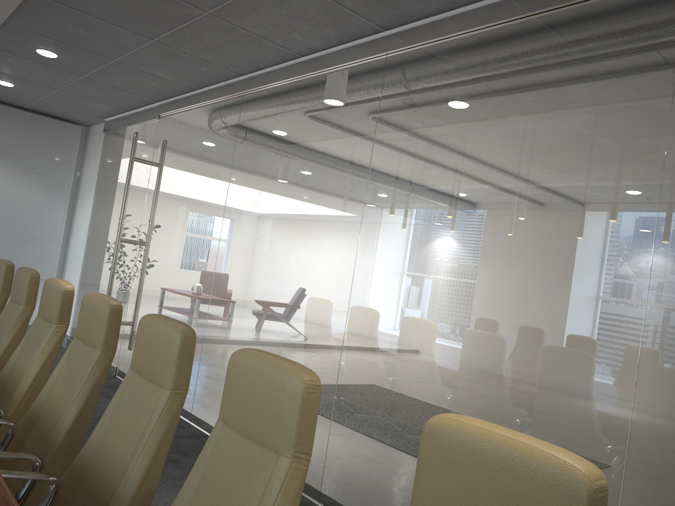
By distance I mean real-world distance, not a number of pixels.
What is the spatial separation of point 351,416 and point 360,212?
4.69ft

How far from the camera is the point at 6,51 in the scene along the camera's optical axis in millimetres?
6138

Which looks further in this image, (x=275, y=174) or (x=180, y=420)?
(x=180, y=420)

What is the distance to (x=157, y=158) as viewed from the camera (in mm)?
7175

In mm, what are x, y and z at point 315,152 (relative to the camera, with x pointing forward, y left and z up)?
(4751, 179, 817)

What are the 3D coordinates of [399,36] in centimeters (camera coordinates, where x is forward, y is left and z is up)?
(415, -44, 154)

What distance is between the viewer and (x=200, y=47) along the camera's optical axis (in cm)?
515

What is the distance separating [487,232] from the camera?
338 cm

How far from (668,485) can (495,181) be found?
174 centimetres

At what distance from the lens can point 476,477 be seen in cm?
126

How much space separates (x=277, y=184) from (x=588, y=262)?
114 inches

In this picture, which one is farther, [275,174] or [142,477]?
[275,174]

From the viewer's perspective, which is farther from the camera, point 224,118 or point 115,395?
point 224,118

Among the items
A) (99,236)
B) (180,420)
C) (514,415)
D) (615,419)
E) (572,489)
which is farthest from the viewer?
(99,236)

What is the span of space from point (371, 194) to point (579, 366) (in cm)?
188

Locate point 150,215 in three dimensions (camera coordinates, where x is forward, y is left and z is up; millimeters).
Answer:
(7078, 2263, 459)

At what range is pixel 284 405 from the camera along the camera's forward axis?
1.70 m

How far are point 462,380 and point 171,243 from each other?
4171 mm

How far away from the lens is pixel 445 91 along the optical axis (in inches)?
149

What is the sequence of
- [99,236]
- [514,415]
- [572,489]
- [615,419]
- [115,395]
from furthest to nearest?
[99,236], [514,415], [615,419], [115,395], [572,489]

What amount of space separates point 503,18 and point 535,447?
297 cm

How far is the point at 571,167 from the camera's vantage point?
305 centimetres

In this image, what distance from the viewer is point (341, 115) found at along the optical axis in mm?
4563
